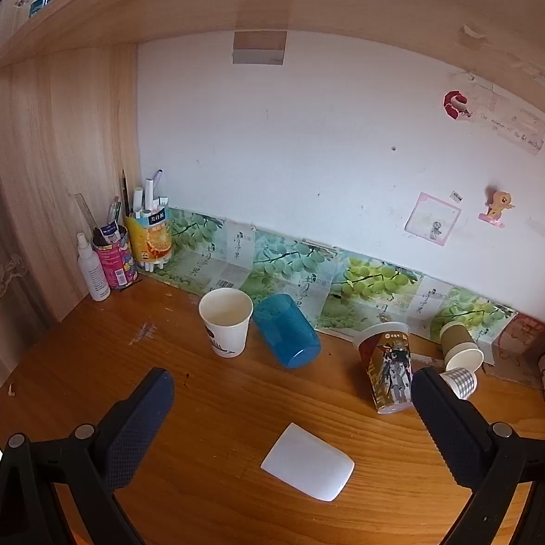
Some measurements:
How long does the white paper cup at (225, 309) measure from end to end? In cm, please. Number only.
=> 9.6
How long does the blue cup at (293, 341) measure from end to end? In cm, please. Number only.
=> 11.3
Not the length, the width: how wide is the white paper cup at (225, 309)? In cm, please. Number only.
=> 6.6
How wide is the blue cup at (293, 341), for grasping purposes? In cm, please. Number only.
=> 6.5
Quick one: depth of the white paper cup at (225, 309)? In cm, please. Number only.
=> 38.8
